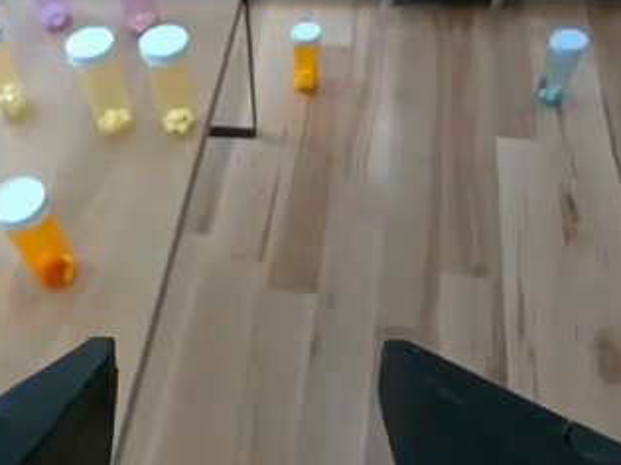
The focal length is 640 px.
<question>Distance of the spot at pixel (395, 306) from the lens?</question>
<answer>47.2 centimetres.</answer>
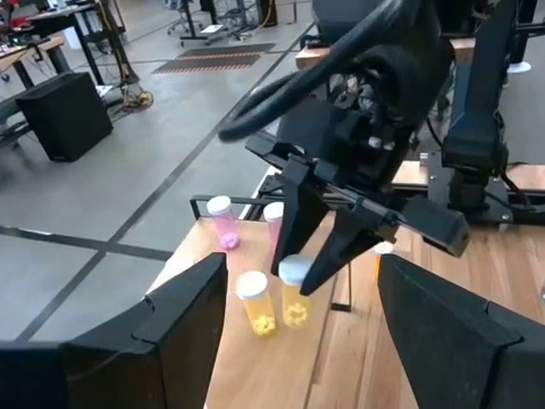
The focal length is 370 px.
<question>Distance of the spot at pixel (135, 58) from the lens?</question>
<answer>503.0 centimetres.</answer>
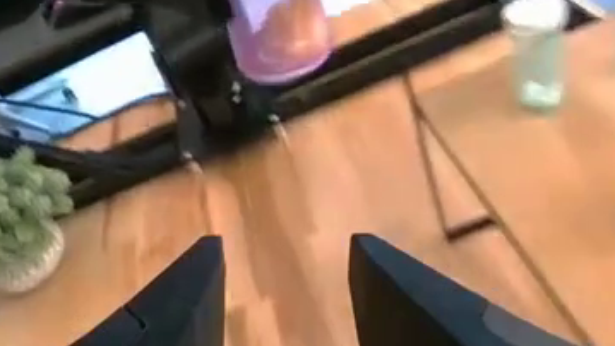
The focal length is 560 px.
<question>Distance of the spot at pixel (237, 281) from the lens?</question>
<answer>50.2 centimetres.</answer>
